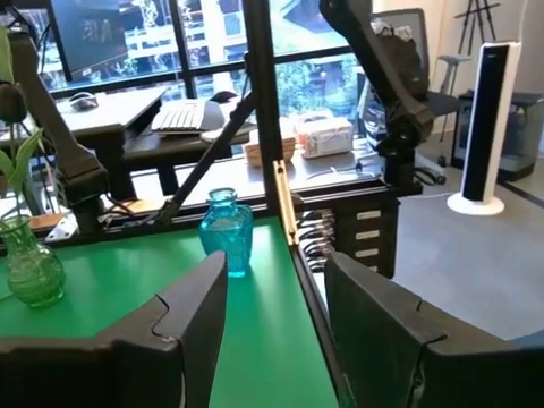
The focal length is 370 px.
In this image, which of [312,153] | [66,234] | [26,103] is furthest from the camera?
[312,153]

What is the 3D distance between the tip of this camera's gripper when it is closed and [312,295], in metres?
0.405

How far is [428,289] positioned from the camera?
1692mm

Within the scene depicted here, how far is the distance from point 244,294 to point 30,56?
0.541m

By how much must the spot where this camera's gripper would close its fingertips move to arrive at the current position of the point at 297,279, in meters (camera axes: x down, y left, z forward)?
(0.089, -0.035, 0.426)

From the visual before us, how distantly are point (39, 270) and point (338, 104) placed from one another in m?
3.405

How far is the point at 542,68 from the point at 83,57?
11.169 feet

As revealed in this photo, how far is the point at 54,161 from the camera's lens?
0.613 m

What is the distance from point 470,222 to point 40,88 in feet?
7.239

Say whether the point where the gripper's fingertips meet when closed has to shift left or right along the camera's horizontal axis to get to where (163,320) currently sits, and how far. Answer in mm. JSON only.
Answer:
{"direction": "left", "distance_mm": 21}

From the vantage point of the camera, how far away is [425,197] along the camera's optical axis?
250.6 centimetres

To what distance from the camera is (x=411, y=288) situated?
67.26 inches

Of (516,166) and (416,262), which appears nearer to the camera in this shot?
(416,262)

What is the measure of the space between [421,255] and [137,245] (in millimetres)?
1624

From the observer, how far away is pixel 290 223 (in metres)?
0.631

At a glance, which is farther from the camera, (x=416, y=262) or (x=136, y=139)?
(x=416, y=262)

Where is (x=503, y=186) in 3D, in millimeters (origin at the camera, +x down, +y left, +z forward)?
(-115, -1515, 2523)

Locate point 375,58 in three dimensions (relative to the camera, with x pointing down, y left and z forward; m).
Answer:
(-0.256, -0.181, 0.664)

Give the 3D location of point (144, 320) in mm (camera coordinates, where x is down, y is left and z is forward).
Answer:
(21, 23, 64)

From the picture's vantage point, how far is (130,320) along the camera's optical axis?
0.209ft

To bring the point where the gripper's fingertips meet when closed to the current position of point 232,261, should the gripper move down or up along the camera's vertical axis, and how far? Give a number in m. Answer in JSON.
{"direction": "down", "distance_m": 0.062}

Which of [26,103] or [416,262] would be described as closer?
[26,103]

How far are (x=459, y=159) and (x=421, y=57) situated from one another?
0.822 m

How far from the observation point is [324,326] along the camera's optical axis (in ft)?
1.460

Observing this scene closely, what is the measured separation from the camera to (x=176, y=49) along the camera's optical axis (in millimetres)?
3049

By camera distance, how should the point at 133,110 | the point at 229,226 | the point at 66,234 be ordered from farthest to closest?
the point at 133,110 > the point at 66,234 > the point at 229,226

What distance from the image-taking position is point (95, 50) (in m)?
1.101
